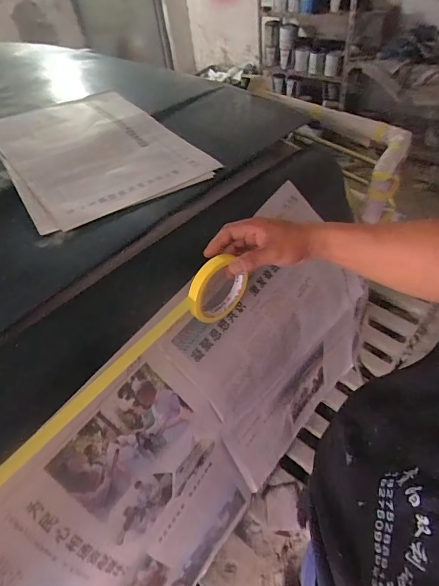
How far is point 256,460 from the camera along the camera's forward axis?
2.414 ft

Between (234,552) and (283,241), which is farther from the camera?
(234,552)

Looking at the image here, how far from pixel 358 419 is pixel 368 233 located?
22.8cm

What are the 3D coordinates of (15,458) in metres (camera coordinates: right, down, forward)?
(-0.197, 0.160, 0.366)

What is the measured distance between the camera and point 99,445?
1.408 ft

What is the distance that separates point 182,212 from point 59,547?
0.429m

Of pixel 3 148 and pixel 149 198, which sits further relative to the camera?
pixel 3 148

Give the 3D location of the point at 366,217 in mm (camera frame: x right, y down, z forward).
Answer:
(410, -210, 1042)

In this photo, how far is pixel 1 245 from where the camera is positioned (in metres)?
0.480

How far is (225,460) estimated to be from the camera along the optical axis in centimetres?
63.5

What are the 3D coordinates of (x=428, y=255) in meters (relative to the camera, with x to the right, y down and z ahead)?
(0.251, -0.045, 0.450)

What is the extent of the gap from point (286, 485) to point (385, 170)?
112.4 centimetres

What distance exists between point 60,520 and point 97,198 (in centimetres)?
40.7

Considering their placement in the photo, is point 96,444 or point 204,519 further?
point 204,519

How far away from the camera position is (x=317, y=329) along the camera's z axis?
26.36 inches

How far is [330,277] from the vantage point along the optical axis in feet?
2.058

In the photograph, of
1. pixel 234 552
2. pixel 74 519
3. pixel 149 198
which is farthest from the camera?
pixel 234 552

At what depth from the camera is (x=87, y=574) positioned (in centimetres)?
42.2

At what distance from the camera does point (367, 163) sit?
3.251 ft

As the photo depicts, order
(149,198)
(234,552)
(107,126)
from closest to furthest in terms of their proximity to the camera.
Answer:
(149,198) → (107,126) → (234,552)

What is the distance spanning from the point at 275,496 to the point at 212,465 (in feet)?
2.913

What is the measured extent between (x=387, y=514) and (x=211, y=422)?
283 millimetres

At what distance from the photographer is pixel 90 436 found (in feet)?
1.401
